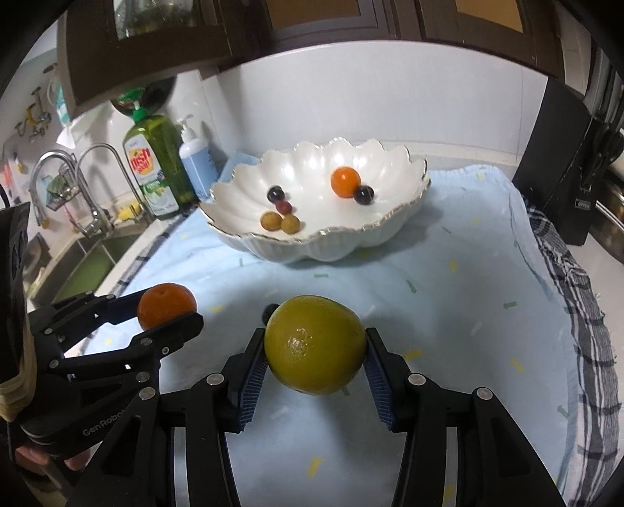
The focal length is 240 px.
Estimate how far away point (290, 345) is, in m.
0.09
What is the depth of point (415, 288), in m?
0.21
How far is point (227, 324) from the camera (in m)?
0.22
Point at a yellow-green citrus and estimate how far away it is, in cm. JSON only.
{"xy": [316, 345], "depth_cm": 8.9}
